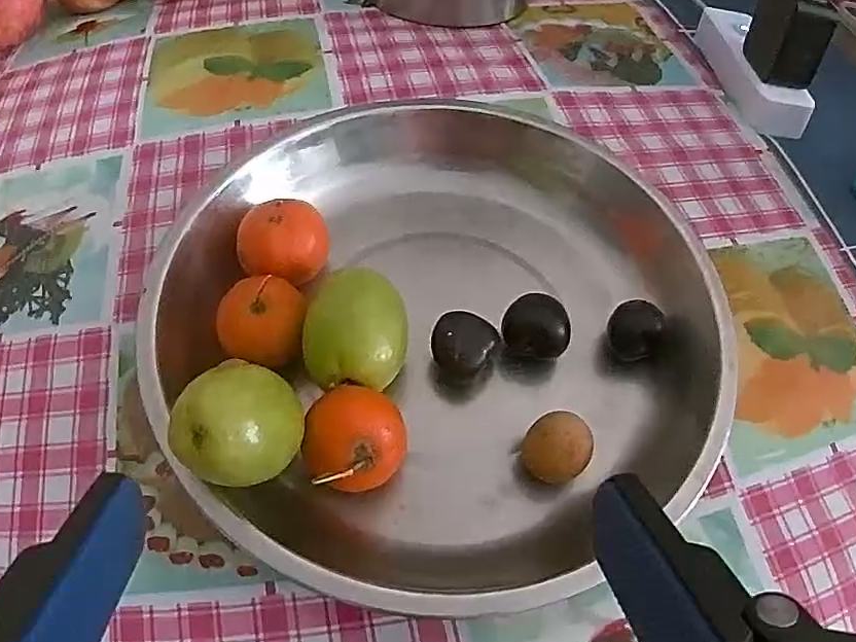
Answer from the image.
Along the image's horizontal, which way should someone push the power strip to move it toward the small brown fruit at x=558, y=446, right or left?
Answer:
Left
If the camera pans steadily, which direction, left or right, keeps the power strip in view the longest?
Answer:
Right
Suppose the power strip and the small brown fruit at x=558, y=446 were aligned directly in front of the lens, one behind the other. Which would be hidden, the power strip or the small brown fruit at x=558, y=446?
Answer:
The power strip
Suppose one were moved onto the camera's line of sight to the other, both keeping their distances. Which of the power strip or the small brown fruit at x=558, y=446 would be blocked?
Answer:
The power strip
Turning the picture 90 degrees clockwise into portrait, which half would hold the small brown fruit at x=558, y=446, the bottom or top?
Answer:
Bottom
